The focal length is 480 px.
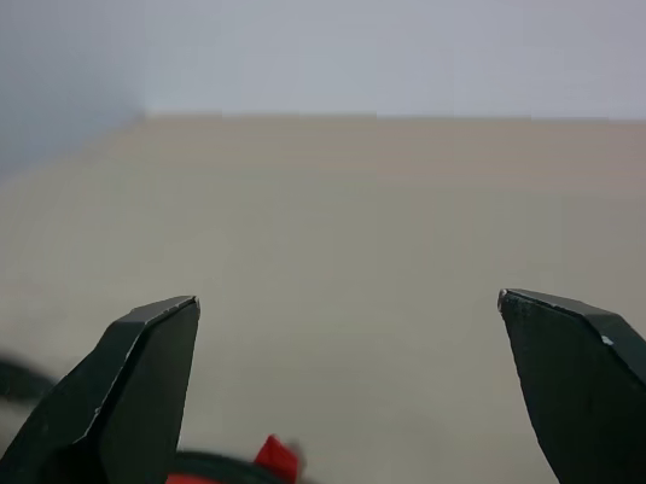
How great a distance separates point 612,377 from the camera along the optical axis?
70 millimetres

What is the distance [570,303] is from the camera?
0.086 metres

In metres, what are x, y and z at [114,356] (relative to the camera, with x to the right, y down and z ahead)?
(-0.030, 0.017, 0.066)

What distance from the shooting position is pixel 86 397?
59 mm

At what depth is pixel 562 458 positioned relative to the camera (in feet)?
0.269

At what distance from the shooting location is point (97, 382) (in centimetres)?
6.2

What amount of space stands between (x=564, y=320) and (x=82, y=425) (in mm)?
76

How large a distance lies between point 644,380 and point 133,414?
0.070m

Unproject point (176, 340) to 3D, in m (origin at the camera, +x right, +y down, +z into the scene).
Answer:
(-0.027, 0.018, 0.086)

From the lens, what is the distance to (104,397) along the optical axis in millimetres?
59

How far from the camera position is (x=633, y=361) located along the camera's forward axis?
0.225 feet

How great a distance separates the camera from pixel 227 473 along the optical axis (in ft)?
0.631

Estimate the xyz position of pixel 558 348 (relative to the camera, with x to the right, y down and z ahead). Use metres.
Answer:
(0.041, 0.018, 0.084)

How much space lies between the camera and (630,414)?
68 millimetres
